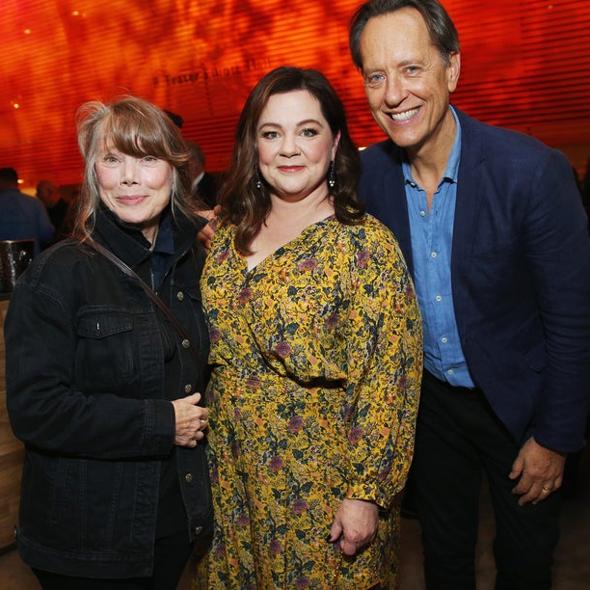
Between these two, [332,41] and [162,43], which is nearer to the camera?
[332,41]

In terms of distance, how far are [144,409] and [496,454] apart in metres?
1.04

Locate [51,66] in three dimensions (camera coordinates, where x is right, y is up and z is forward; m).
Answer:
(-2.99, 2.81, 8.09)

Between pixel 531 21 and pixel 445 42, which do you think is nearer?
pixel 445 42

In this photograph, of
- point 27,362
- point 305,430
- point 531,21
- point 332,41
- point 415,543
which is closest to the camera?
point 27,362

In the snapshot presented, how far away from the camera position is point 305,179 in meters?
1.77

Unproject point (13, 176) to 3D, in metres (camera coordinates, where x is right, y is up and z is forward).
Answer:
(-2.46, 1.03, 5.75)

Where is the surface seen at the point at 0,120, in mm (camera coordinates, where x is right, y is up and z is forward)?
(-3930, 2322, 8789)

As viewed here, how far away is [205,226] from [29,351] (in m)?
0.67

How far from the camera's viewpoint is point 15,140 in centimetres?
872

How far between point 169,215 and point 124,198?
18 centimetres

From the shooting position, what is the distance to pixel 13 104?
338 inches

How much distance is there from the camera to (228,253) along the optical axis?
185 cm

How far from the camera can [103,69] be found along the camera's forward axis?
7629 mm

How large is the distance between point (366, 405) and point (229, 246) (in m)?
0.59

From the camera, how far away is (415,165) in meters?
1.92

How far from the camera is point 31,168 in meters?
8.61

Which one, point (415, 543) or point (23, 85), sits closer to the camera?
point (415, 543)

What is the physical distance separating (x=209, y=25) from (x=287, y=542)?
6027 mm

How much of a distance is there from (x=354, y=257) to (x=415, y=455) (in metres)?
0.78

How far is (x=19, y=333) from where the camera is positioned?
144 cm

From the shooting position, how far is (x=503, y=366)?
1.80 metres

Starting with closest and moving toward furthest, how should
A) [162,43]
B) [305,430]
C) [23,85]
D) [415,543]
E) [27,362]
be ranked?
[27,362]
[305,430]
[415,543]
[162,43]
[23,85]
